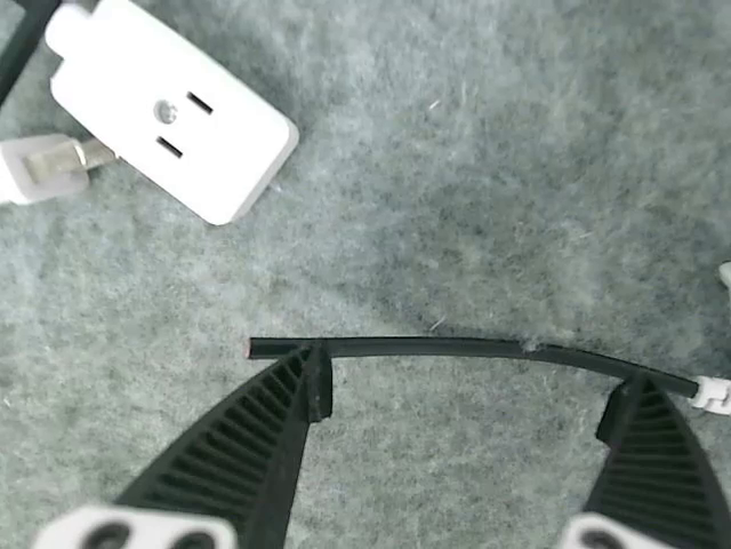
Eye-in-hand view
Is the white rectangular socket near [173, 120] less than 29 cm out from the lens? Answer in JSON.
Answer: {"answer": true}
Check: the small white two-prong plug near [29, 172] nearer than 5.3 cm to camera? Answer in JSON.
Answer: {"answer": false}
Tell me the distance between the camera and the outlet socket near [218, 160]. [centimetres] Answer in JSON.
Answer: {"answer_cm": 12.0}
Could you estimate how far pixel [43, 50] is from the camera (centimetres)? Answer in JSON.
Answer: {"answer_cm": 13.2}
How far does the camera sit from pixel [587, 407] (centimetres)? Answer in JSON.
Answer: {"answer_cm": 16.1}
